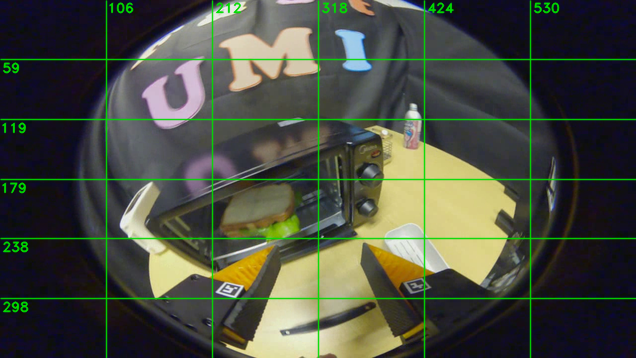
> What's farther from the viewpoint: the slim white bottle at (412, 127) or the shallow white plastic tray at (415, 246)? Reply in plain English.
Of the slim white bottle at (412, 127) and the shallow white plastic tray at (415, 246), the one farther from the camera is the slim white bottle.
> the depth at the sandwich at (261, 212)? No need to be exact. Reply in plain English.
The distance from the camera to the sandwich at (261, 212) is 212 millimetres.
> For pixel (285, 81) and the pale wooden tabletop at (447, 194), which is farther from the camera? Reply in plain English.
As for pixel (285, 81) and the pale wooden tabletop at (447, 194), the farther away is pixel (285, 81).
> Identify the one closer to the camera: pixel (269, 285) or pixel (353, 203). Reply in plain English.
Of pixel (269, 285) and pixel (353, 203), nearest the camera position is pixel (269, 285).
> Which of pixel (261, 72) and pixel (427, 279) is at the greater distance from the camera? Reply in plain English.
Seen from the camera, of pixel (261, 72) and pixel (427, 279) the further one is pixel (261, 72).
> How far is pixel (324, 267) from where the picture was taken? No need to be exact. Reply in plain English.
From where the picture was taken, pixel (324, 267) is about 235 millimetres away.
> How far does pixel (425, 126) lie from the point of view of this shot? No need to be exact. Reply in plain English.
Pixel (425, 126) appears at a camera distance of 809 millimetres.
